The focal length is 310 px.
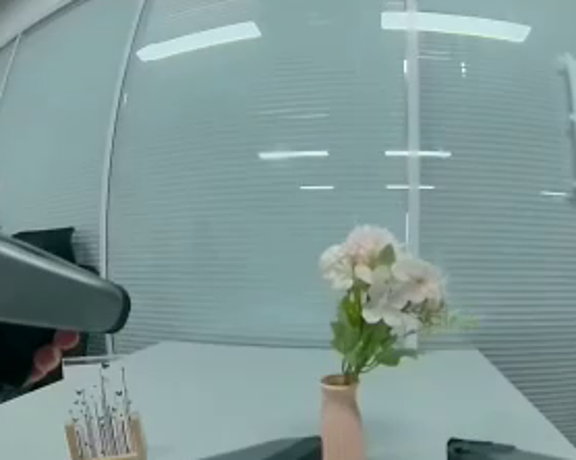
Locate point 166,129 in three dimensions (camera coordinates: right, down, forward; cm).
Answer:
(-44.5, -36.6, 116.4)

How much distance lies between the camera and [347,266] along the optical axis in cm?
28.4

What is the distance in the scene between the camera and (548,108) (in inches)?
29.90

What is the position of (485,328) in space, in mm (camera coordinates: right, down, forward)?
(569, 280, 753)

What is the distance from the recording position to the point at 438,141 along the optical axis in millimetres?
861

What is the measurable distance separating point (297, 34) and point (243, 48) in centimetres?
19.6

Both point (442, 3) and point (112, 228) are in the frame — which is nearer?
point (442, 3)

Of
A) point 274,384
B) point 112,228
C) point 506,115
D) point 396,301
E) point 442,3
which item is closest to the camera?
point 396,301

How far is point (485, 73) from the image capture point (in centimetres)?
83.5

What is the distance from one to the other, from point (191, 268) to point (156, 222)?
8.62 inches

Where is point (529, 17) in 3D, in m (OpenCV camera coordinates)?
(0.769, -0.801, 0.805)

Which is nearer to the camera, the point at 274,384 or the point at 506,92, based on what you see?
the point at 274,384

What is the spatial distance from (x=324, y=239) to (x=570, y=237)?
0.771 metres

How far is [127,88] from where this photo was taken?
49.76 inches

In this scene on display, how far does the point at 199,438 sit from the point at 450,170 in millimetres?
896

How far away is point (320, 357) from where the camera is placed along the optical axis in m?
0.804

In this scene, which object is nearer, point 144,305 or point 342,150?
point 342,150

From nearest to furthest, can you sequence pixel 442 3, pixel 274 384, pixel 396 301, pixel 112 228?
1. pixel 396 301
2. pixel 274 384
3. pixel 442 3
4. pixel 112 228

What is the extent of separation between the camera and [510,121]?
796 millimetres

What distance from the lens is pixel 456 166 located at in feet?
2.742

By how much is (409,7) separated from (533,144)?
627mm

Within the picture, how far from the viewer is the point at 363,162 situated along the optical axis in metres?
0.920

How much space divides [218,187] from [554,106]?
1.122 metres
